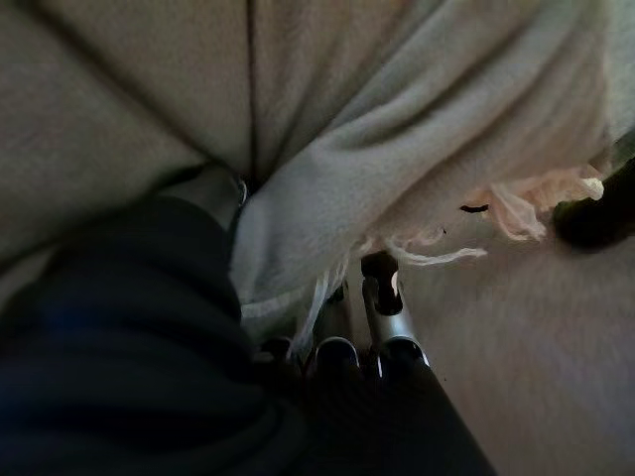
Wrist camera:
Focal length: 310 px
Prompt: Depth of pixel (620, 398) from the viewer?
a: 51.9 centimeters
b: 24.4 centimeters
c: 35.6 centimeters
d: 75.7 centimeters
Response: c

Prompt: camera to pixel (606, 264) distance pls
a: 22.2 centimeters
b: 35.8 centimeters
Response: b

Prompt: Tell me the distance between the camera and pixel (569, 375).
a: 61.4 centimeters
b: 37.9 centimeters
Response: b

Prompt: how far away is pixel (551, 281) from pixel (620, 398)
a: 6.7 centimeters
b: 14.2 centimeters
Response: b

Prompt: Using depth, how far is pixel (569, 394) from pixel (569, 375)?
Response: 2.2 centimeters.

